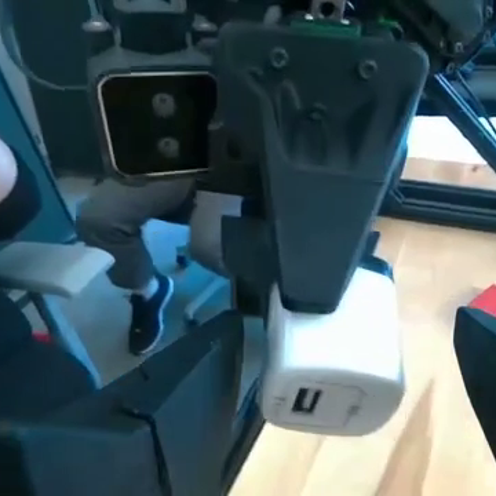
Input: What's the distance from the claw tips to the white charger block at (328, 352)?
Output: The white charger block at (328, 352) sits 13 millimeters from the gripper's fingertips.
